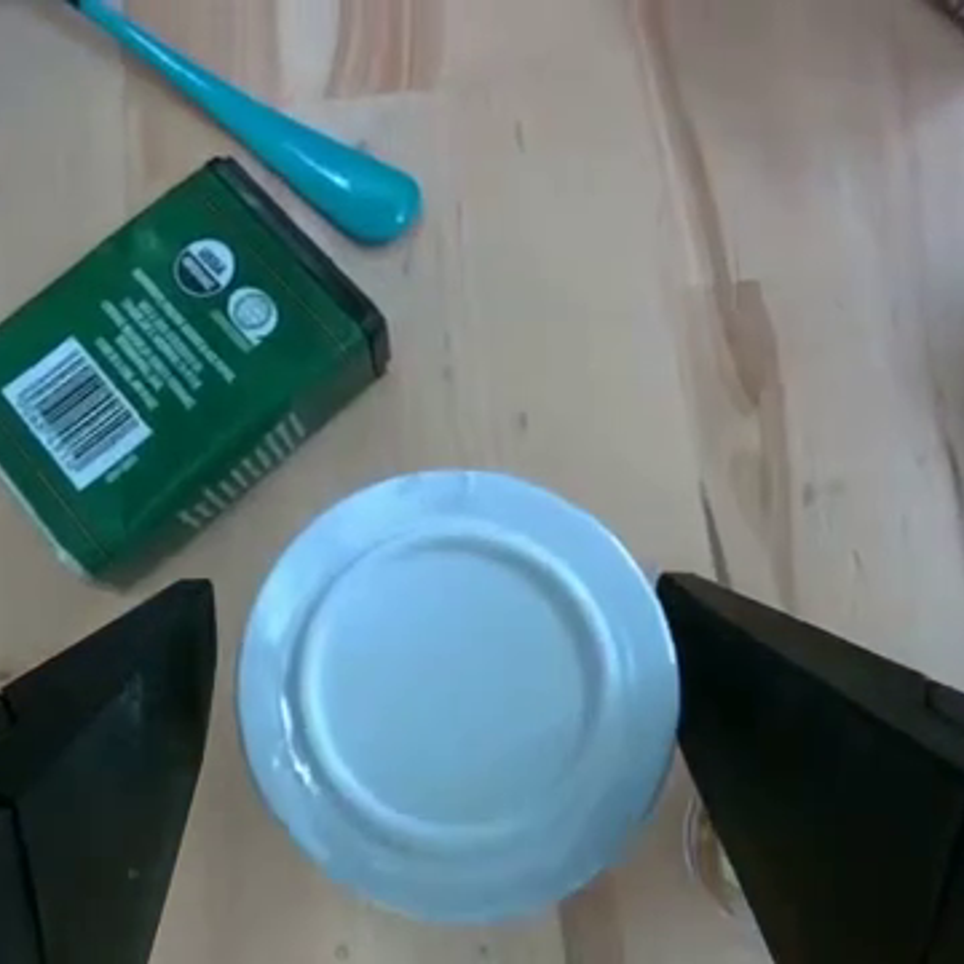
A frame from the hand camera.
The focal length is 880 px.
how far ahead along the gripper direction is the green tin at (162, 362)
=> About 8.3 centimetres.
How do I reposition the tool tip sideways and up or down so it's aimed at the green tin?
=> 5.4 centimetres to the left, 1.4 centimetres up.
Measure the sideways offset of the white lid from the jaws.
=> 0.2 centimetres to the left.
